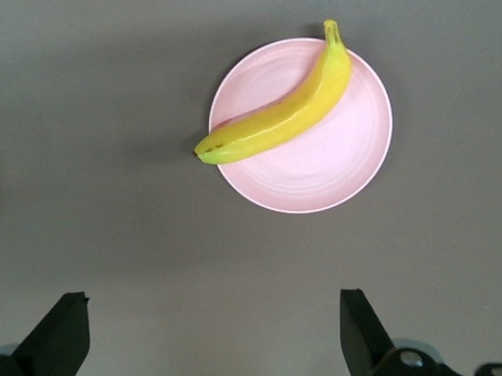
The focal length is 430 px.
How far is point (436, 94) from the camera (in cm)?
47.0
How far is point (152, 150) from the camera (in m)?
0.502
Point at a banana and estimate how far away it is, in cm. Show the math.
Location: (275, 124)
Endpoints: (227, 163), (345, 48)
Size in pixels = sqrt((345 - 227)^2 + (163 - 48)^2) = 165 px
True size: about 16.5 cm
Depth = focal length * true size / size in pixels = 430 * 16.5 / 165 = 43.0 cm
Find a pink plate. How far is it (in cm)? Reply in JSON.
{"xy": [310, 174], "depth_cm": 49.5}
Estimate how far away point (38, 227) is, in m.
0.539
